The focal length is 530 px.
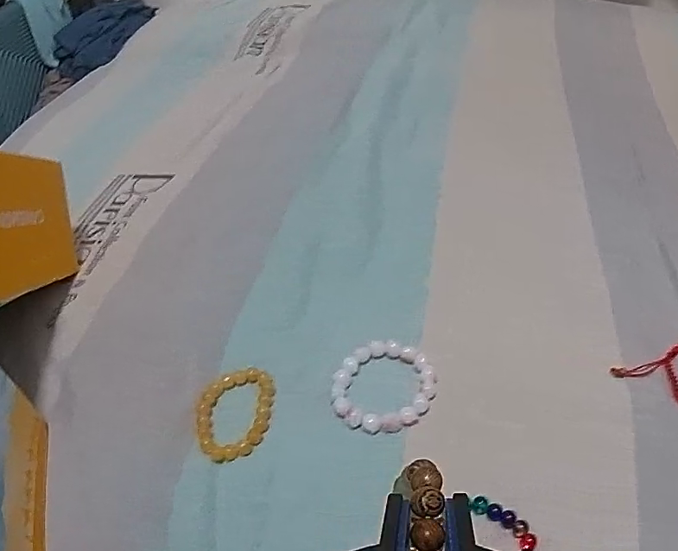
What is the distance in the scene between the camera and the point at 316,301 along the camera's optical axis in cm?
42.6

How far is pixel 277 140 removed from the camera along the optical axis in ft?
2.14

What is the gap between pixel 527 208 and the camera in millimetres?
491

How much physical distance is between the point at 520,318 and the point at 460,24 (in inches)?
27.66

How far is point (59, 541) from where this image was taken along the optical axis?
30.2 centimetres

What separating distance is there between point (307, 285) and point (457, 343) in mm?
137

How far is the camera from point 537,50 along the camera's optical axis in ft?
2.57

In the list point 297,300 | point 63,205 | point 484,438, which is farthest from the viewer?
point 63,205

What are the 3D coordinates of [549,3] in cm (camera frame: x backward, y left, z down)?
(-91.5, -38.5, -57.0)

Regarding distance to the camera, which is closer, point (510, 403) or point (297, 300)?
point (510, 403)

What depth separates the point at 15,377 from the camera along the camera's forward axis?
413 mm

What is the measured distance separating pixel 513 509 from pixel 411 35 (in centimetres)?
81.4

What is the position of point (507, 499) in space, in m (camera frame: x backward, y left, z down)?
(-0.280, -0.097, 0.130)

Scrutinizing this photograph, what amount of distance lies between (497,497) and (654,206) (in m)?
0.37

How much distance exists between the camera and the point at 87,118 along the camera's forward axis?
855 mm

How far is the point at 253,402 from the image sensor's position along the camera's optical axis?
35.9 cm

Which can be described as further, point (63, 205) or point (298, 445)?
point (63, 205)
